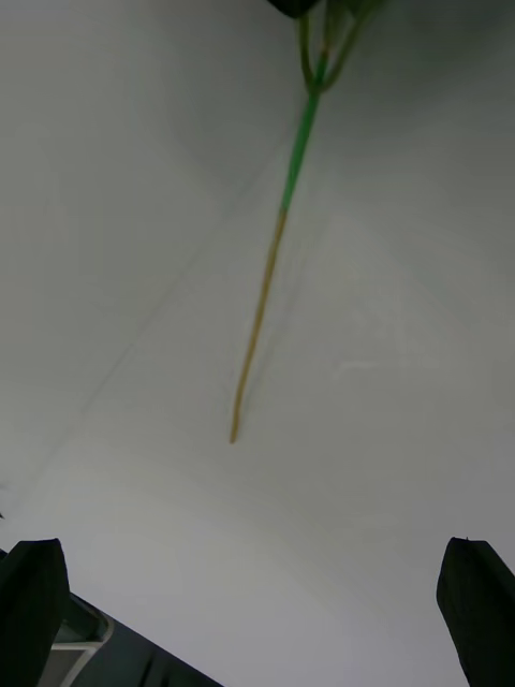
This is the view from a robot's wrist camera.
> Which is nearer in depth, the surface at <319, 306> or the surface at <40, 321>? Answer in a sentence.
Pretty sure it's the surface at <319, 306>.
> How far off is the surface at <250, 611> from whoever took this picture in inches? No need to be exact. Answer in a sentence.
The surface at <250, 611> sits about 13in away.
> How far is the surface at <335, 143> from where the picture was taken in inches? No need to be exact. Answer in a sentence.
That's 5in.
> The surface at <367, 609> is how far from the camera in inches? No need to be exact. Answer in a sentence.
Its depth is about 11in.
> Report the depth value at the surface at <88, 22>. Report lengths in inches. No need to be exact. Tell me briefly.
5in or so.
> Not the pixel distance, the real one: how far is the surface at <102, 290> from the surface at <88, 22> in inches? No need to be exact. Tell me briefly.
Roughly 4in in a straight line.
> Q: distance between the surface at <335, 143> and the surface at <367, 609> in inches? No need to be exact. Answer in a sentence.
They're about 11in apart.
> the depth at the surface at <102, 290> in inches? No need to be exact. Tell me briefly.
8in, roughly.
